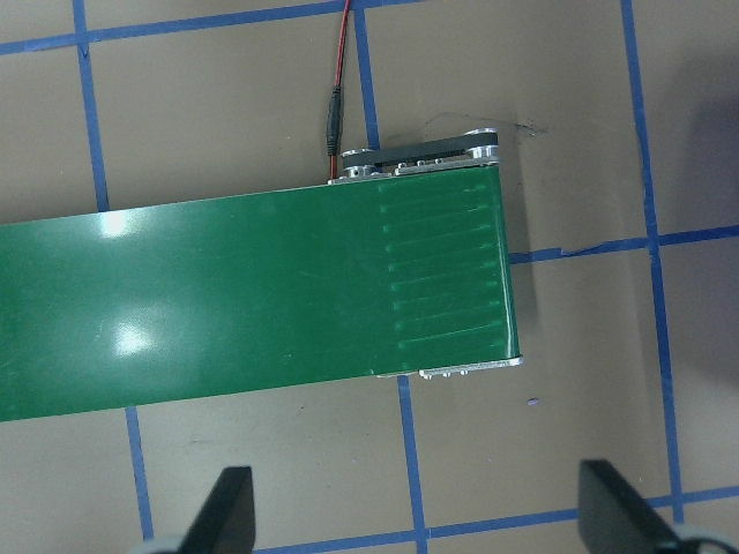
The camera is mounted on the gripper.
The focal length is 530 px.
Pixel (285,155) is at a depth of 18.5 inches.
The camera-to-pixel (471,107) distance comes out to 18.5 inches.
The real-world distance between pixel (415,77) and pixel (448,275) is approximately 7.2 inches.
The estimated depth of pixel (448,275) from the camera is 16.2 inches.
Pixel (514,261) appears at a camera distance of 18.8 inches.
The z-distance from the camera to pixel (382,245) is 16.1 inches.
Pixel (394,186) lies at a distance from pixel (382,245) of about 1.8 inches.
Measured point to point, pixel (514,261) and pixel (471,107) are 5.6 inches apart.
